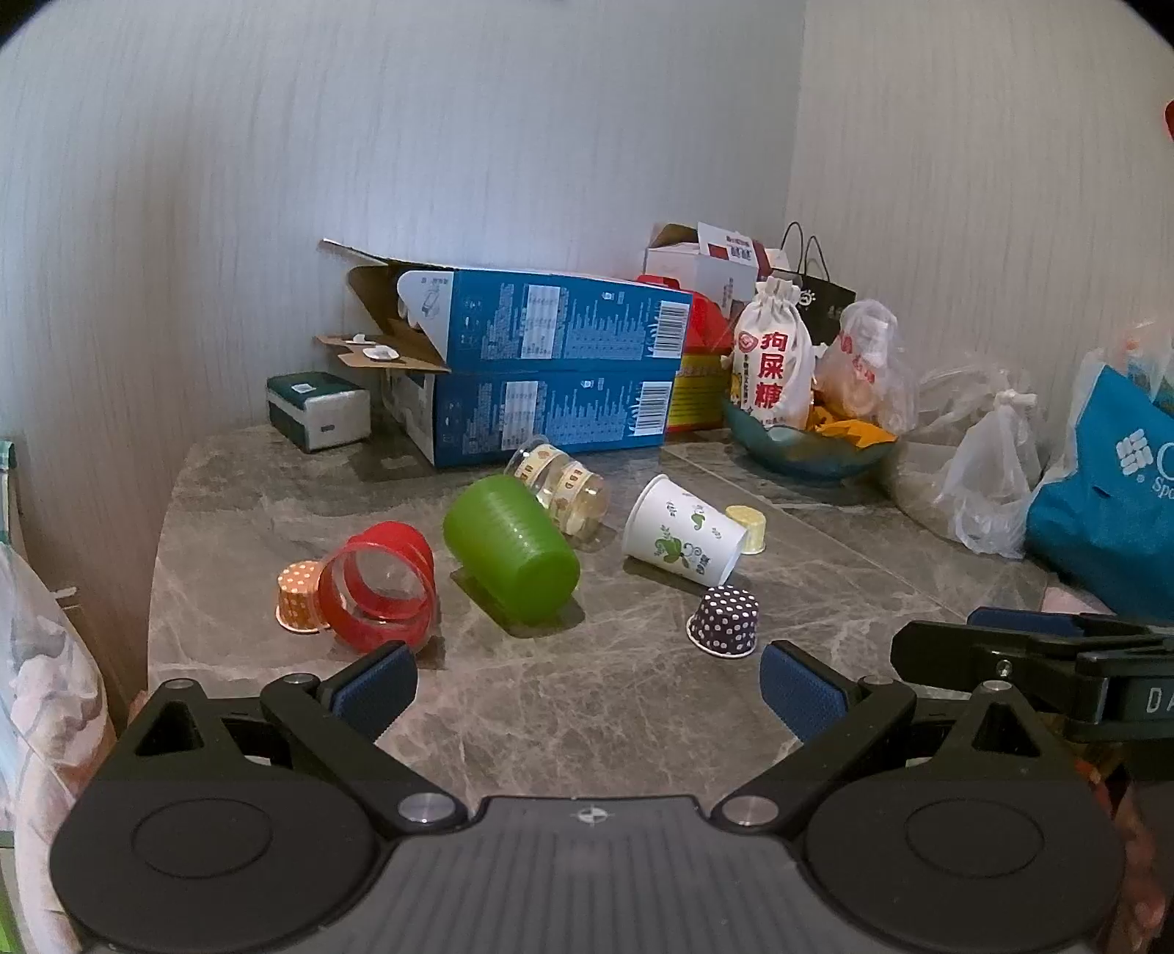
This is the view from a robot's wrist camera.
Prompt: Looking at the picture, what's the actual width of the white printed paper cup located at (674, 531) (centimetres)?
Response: Roughly 5.6 centimetres.

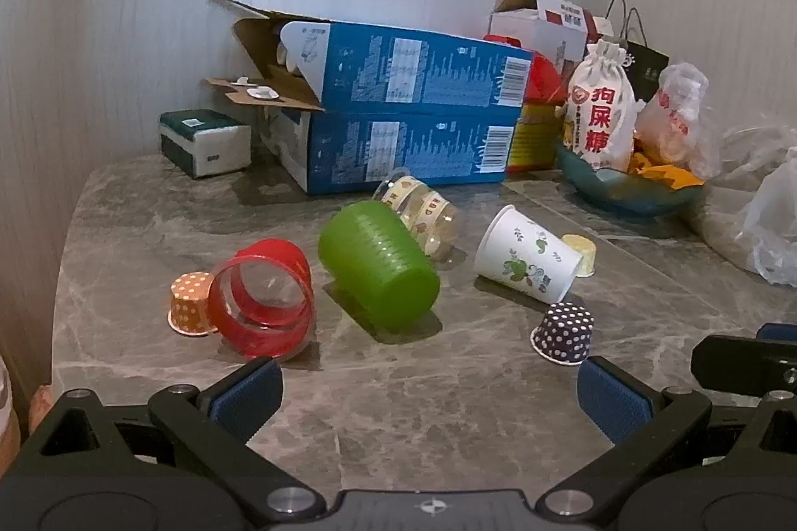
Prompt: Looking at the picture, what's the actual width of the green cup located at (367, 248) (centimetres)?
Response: Roughly 6.1 centimetres.

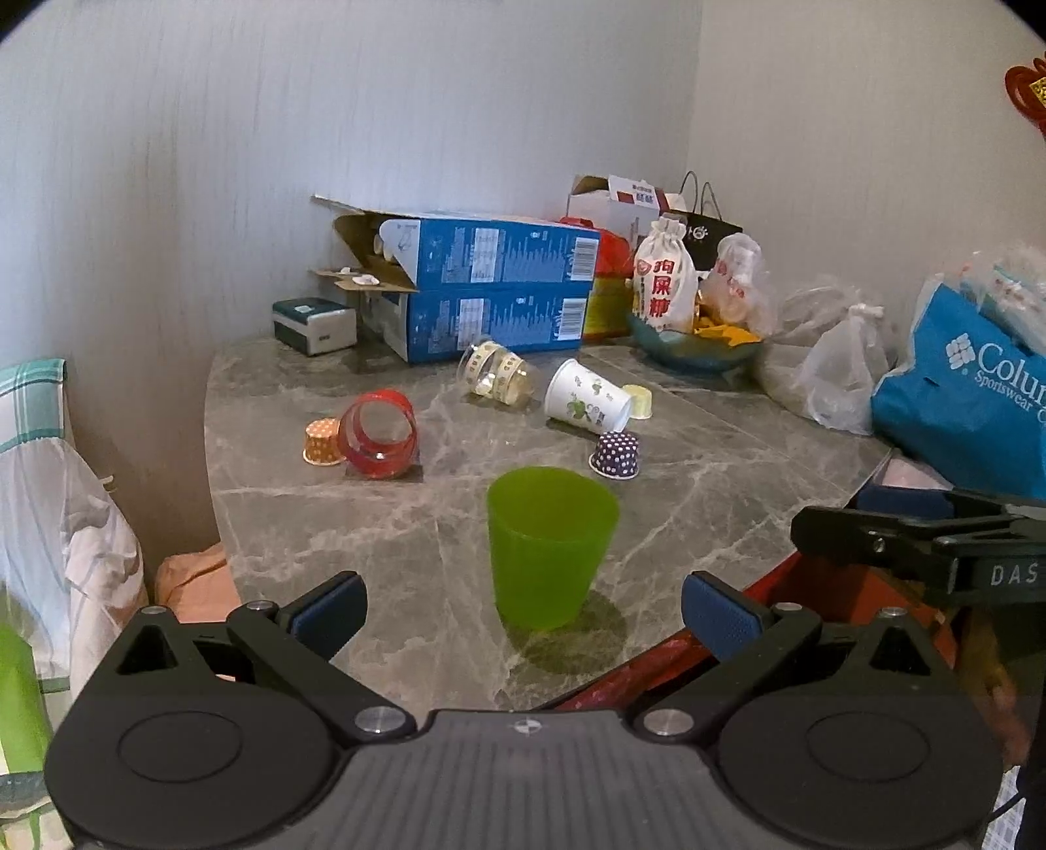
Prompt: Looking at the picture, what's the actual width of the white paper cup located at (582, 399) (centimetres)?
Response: Roughly 5.7 centimetres.

